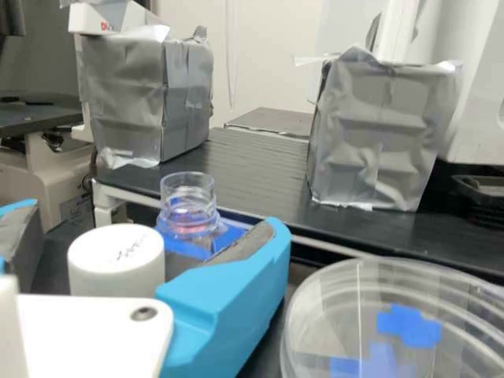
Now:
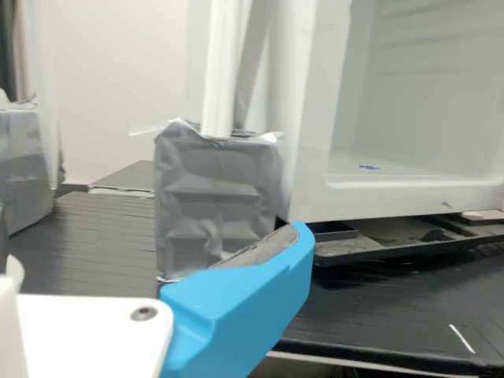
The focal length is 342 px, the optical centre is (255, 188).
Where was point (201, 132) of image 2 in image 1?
[378, 57]
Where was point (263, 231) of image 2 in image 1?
[421, 166]
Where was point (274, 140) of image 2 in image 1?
[452, 69]
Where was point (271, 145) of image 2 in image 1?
[449, 73]
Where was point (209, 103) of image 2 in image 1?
[389, 27]
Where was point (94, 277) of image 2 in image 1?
[258, 191]
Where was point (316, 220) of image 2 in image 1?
[477, 162]
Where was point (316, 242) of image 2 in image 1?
[475, 185]
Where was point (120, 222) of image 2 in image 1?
[263, 154]
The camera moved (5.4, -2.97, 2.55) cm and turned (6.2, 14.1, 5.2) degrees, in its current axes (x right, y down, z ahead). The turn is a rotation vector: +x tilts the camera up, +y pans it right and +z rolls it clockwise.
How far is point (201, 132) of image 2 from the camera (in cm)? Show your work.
In image 1: (378, 57)
Lens distortion: small
Corrected for the turn = (378, 57) rotated by (-6.2, -14.1, -5.2) degrees = (277, 97)
Parallax in x = 277 - 201 = 76 px
Pixels from centre = 277 - 255 = 22 px
Depth = (focal length × move right - pixels from centre × move ahead) / parallax = (342 × 5.4 - 22 × 2.55) / 76 = (1846.8 - 56.1) / 76 = 1790.7 / 76 = 23.6 cm
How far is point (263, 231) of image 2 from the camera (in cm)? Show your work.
In image 1: (421, 166)
Lens distortion: small
Corrected for the turn = (421, 166) rotated by (-6.2, -14.1, -5.2) degrees = (325, 193)
Parallax in x = 325 - 263 = 62 px
Pixels from centre = 325 - 255 = 70 px
Depth = (focal length × move right - pixels from centre × move ahead) / parallax = (342 × 5.4 - 70 × 2.55) / 62 = (1846.8 - 178.5) / 62 = 1668.3 / 62 = 26.9 cm
